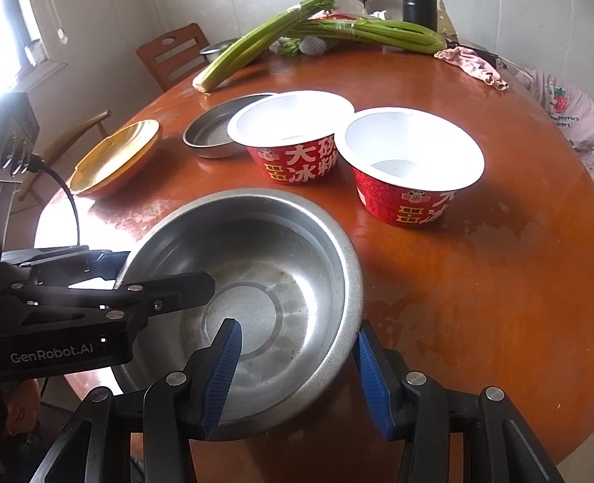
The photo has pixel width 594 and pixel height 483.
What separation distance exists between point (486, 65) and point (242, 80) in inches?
20.24

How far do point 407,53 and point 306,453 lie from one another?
736 mm

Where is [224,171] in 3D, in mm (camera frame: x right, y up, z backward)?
(-74, 73, -270)

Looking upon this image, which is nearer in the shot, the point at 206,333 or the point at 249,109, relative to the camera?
the point at 206,333

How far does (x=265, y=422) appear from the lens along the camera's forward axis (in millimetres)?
87

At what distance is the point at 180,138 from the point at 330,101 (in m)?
0.224

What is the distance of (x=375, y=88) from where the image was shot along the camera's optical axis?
36.3 cm

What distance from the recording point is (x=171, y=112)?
16.92 inches

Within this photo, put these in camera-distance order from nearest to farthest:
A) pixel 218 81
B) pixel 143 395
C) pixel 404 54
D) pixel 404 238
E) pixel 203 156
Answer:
pixel 143 395 → pixel 404 238 → pixel 203 156 → pixel 218 81 → pixel 404 54

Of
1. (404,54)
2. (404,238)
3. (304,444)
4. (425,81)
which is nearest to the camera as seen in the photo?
(304,444)

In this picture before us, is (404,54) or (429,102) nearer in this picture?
(429,102)

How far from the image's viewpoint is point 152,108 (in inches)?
19.18

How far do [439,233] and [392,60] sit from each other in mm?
479

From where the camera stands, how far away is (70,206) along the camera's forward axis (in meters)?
0.306

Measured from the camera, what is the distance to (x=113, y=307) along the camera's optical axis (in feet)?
0.303

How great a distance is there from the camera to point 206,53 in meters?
0.496

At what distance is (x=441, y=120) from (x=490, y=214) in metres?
0.089

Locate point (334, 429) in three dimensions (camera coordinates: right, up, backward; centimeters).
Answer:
(2.0, -9.8, -11.8)

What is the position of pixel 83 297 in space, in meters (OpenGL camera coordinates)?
(-0.087, -0.022, -0.085)

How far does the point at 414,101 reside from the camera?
32.5cm

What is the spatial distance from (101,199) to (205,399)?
12.44 inches

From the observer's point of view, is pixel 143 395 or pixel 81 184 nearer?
pixel 143 395

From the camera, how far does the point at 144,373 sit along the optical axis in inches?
4.61
